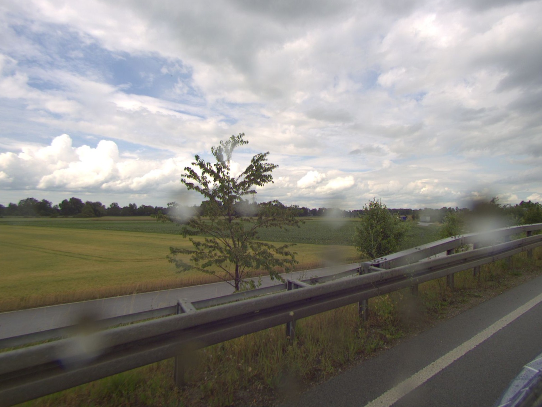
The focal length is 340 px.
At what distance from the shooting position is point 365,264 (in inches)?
1388

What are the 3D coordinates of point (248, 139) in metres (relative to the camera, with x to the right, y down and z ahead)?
(-0.83, -2.24, 12.16)

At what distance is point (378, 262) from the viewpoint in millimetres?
20954

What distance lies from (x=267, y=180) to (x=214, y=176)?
2.42m

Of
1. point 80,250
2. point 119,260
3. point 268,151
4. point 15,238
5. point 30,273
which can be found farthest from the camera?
point 15,238

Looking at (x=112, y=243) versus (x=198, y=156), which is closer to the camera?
(x=198, y=156)

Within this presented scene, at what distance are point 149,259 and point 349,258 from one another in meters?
21.9

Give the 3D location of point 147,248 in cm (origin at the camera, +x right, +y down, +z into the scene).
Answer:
(-1614, 565, 4369)

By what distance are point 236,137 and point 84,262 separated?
88.3 ft

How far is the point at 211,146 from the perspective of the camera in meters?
12.5

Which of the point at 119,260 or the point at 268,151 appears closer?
the point at 268,151

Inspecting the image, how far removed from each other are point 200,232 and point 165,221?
2.49 m

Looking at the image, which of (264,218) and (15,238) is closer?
(264,218)

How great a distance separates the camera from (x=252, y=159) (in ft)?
44.5

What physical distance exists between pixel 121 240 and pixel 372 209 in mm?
45915

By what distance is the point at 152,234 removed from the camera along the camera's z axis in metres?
69.5

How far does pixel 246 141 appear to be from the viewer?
1223 cm

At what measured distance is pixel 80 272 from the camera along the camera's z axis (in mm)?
25821

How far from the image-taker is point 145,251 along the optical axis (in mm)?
40470

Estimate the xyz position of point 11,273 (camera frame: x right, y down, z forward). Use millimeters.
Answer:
(-19804, 5102, 25358)

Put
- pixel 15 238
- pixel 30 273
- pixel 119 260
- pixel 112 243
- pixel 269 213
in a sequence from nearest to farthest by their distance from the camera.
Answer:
pixel 269 213 → pixel 30 273 → pixel 119 260 → pixel 112 243 → pixel 15 238

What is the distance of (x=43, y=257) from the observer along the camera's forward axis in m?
34.7

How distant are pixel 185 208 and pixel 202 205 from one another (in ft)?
3.30
